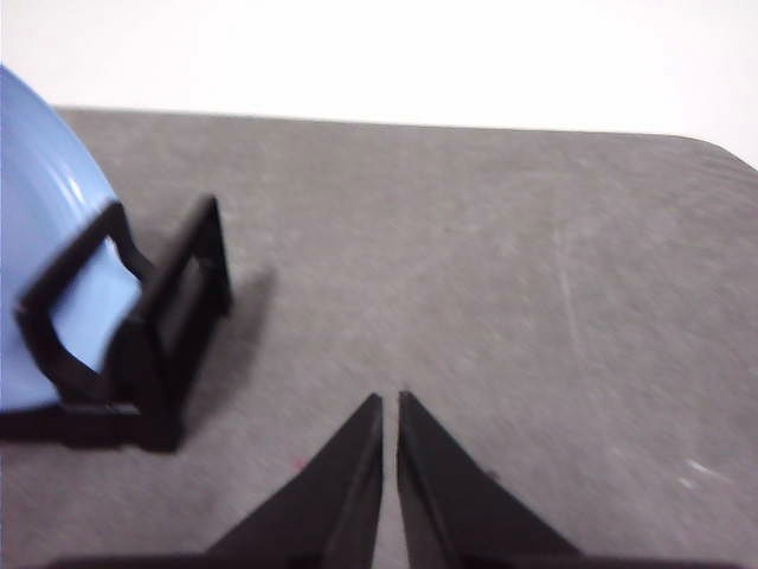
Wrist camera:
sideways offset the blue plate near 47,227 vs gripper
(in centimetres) 19.5 centimetres left
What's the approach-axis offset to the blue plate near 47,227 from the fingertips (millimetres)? 193 millimetres
